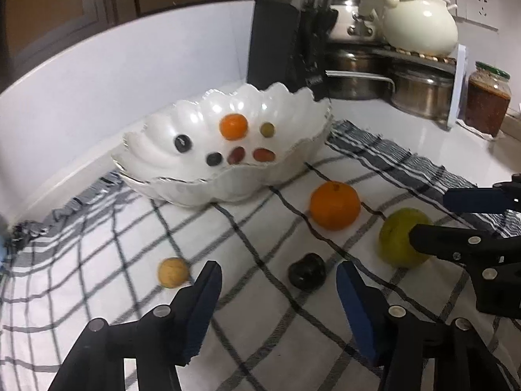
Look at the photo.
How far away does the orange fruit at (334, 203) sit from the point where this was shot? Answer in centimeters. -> Roughly 20.1 cm.
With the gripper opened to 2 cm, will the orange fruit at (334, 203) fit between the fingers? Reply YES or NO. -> NO.
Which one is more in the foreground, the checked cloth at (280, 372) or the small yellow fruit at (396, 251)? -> The checked cloth.
